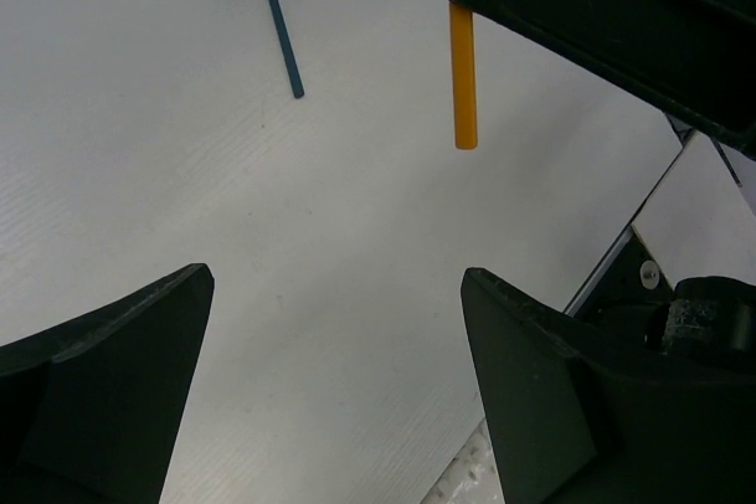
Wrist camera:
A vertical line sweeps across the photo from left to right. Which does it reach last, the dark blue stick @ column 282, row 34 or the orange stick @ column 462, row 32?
The orange stick.

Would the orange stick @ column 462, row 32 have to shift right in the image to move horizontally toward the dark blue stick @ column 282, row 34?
No.

